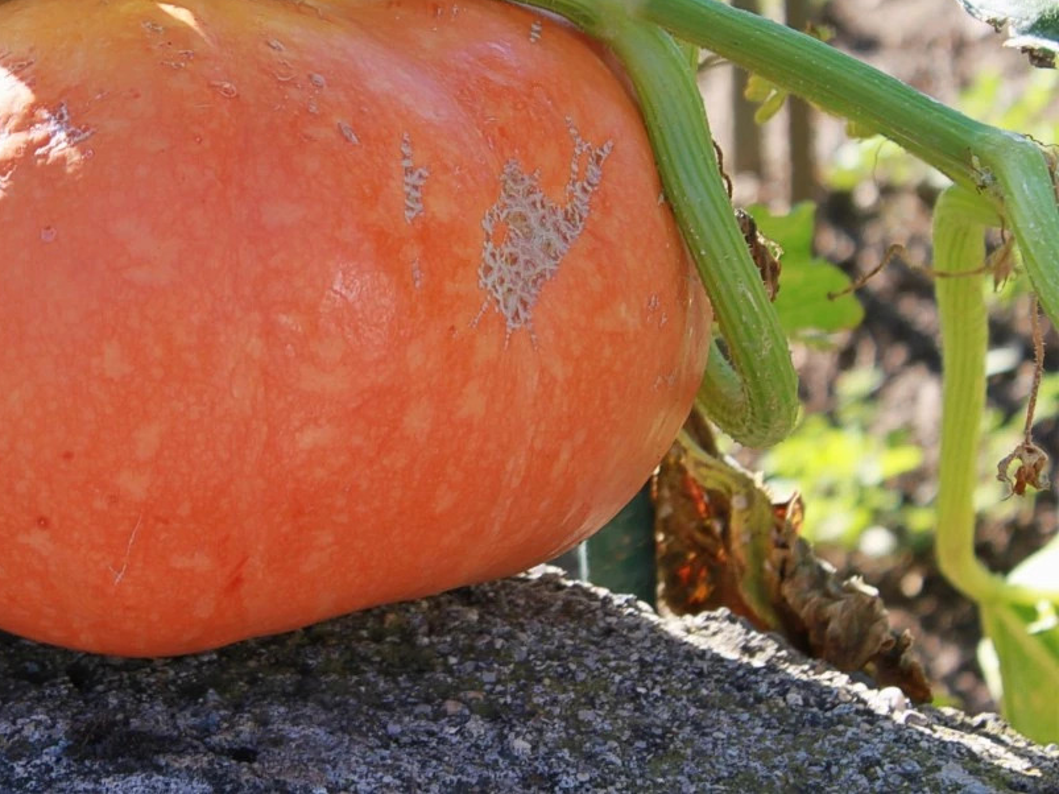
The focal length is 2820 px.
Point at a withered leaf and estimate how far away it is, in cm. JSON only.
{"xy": [765, 569], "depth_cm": 91.7}
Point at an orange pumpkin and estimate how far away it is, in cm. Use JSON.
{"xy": [173, 293], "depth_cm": 72.0}
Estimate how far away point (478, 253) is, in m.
0.748
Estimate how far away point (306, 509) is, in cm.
73.7
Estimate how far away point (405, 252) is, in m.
0.736
